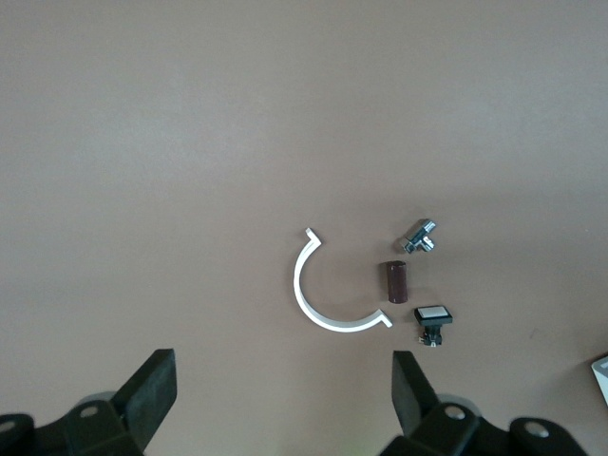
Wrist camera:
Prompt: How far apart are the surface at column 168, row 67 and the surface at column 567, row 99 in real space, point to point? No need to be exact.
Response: ~23 inches

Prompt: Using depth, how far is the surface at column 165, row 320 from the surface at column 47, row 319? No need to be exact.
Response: ~8 inches

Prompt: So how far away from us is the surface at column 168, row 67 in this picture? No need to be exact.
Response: ~21 inches

